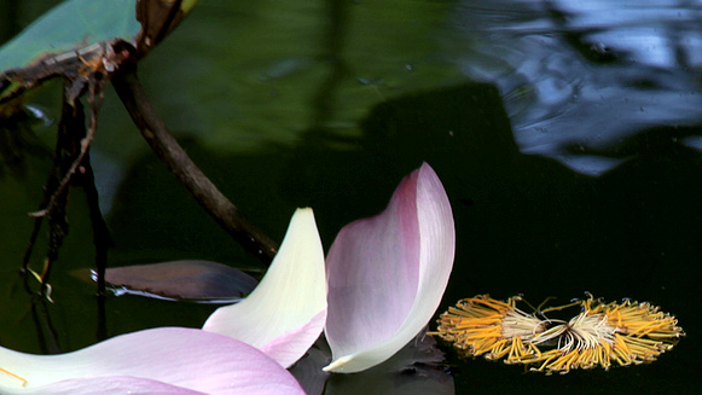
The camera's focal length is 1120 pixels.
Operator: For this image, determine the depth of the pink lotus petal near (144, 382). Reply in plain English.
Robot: That's 29.1 cm.
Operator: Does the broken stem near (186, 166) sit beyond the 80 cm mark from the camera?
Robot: No.
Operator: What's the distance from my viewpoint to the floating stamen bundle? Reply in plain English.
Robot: Depth: 36.2 cm.
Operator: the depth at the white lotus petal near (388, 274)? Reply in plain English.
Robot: The depth is 35.2 cm.
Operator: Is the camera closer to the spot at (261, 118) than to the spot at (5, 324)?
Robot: No.
